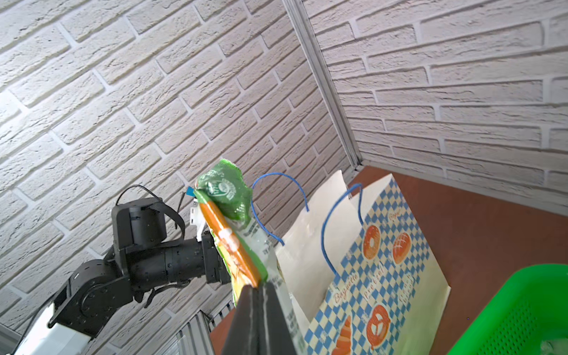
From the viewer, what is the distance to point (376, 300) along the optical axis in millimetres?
367

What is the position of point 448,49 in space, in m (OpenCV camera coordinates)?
(0.319, -0.237, 0.493)

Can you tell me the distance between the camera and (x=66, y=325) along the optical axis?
28.5cm

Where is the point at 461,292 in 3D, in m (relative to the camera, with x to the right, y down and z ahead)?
(0.324, 0.195, 0.492)

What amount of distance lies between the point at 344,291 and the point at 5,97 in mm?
689

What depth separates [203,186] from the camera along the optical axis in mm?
99

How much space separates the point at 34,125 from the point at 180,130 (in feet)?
0.950

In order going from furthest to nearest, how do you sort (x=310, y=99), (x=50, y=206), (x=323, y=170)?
(x=323, y=170) → (x=310, y=99) → (x=50, y=206)

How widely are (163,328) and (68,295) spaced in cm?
47.3

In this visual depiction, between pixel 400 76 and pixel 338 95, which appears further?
pixel 338 95

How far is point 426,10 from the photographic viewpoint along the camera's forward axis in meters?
0.475

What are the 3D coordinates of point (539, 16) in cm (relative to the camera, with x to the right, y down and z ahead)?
(36.7, -21.9, 37.5)

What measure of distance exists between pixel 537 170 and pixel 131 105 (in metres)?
0.868

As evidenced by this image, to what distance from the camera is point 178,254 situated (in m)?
0.357

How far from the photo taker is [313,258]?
0.453 m

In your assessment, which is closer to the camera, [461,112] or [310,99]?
[461,112]

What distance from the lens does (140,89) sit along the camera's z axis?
524 millimetres

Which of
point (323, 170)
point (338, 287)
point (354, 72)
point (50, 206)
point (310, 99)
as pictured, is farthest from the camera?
point (323, 170)

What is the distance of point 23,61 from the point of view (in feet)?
1.337

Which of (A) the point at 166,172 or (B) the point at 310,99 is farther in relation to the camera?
(B) the point at 310,99

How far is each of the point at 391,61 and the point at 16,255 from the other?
0.948 meters

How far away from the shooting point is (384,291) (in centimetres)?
37.8

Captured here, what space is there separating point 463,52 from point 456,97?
0.307 ft
